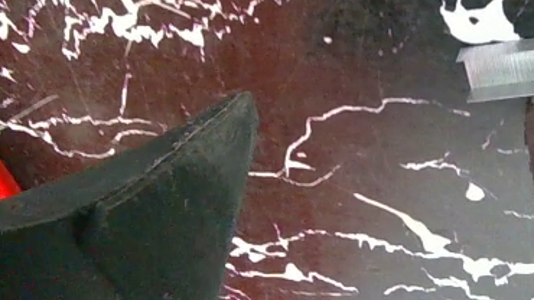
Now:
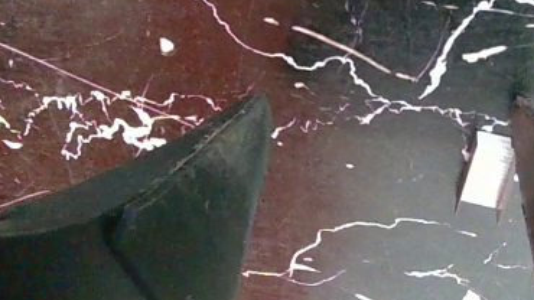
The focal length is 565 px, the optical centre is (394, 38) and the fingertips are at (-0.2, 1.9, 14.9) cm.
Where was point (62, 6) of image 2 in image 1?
out of view
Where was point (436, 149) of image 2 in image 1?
[413, 10]
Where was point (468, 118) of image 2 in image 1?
out of view
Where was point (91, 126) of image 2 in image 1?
[84, 19]
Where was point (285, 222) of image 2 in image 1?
[273, 113]
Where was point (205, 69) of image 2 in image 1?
out of view
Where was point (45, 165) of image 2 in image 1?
[51, 67]
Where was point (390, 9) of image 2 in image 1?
out of view
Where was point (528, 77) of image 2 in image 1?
out of view
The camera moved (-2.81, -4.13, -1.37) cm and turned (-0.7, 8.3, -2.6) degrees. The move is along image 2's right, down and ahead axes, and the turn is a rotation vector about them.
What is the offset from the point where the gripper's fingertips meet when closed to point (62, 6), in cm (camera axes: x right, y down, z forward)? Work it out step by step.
Match in image 1: out of view, so can't triangulate
Depth by eye ≈ 15.9 cm
Right of the camera ≈ -9.5 cm
Down from the camera ≈ -0.9 cm
From the fingertips = (right, down, depth) − fingertips = (-9.5, -0.9, 15.9) − (-0.2, 1.9, 14.9) = (-9.3, -2.8, 1.0) cm
Between the fingers? no
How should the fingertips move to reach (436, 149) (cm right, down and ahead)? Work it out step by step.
Match in image 1: (413, 10)
Lens distortion: small
With the camera's turn undone = (413, 10) rotated by (0.7, -8.3, 2.6) degrees = (332, 2)
Shift in y = 2 − 149 = -147 px
Pixels from centre = 2 − 38 = -36 px
Depth = (focal length × move down − pixels from centre × move ahead) / shift = (565 × (-4.13) − (-36) × (-1.37)) / (-147) = (-2333.45 − 49.32) / (-147) = -2382.77 / (-147) = 16.2 cm
Right of the camera = (x − centre x) × depth / focal length = (436 − 394) × 16.2 / 565 = 1.2 cm
Down from the camera = (y − centre y) × depth / focal length = (149 − 38) × 16.2 / 565 = 3.2 cm
From the fingertips = (right, down, depth) − fingertips = (1.2, 3.2, 16.2) − (-0.2, 1.9, 14.9) = (1.4, 1.3, 1.3) cm
Between the fingers? maybe
